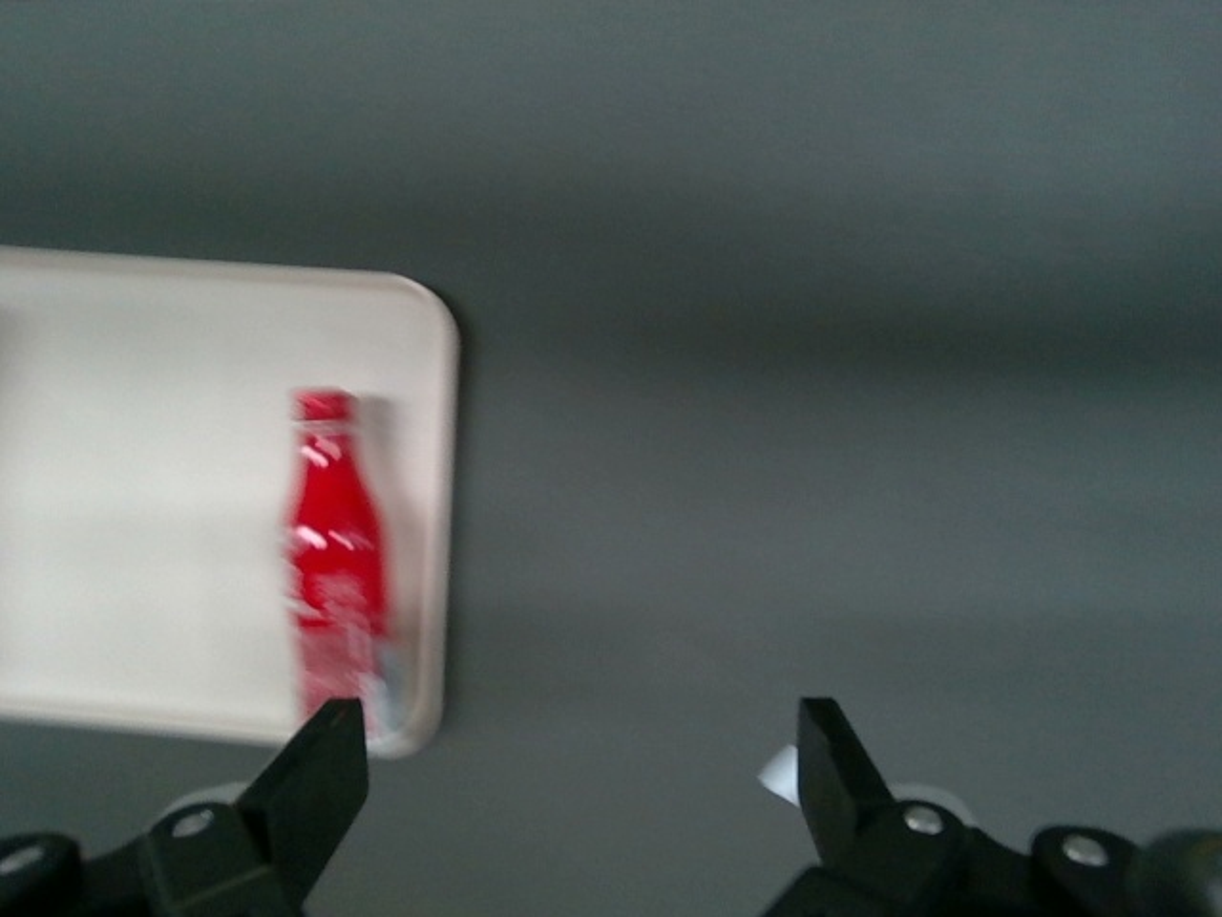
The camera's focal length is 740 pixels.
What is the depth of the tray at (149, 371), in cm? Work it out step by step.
Real size ≈ 27.4 cm
Edge pixels: (209, 736), (230, 265)
Apparent size = √((230 − 209)² + (736 − 265)²) = 471 px
Distance from the camera = focal length × real size / apparent size = 740 × 27.4 / 471 = 43.0 cm
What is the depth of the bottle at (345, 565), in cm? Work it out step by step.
Real size ≈ 4.9 cm
Edge pixels: (288, 569), (387, 563)
Apparent size = √((387 − 288)² + (569 − 563)²) = 99 px
Distance from the camera = focal length × real size / apparent size = 740 × 4.9 / 99 = 36.6 cm
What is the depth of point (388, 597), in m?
0.40
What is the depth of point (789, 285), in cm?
39.7
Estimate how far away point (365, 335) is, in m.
0.41
